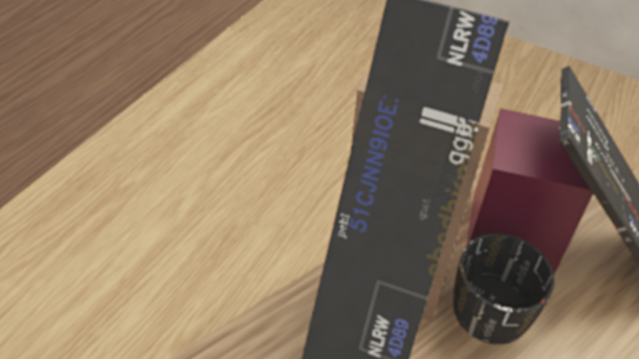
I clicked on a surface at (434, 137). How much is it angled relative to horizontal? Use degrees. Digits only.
64
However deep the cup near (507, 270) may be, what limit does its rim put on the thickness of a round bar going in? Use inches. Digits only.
2
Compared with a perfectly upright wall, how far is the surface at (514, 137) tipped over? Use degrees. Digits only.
90
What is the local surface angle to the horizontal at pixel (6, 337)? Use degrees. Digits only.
0
